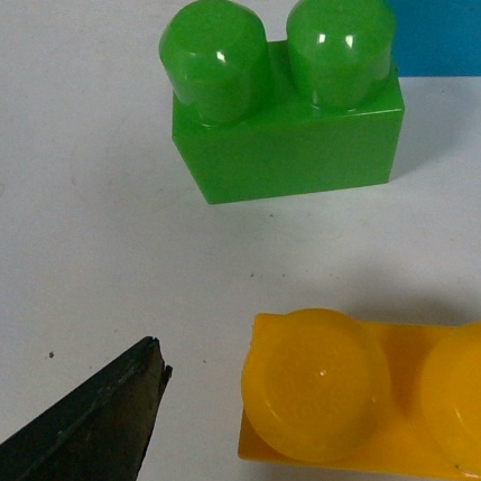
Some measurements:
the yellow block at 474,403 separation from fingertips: 3.5 cm
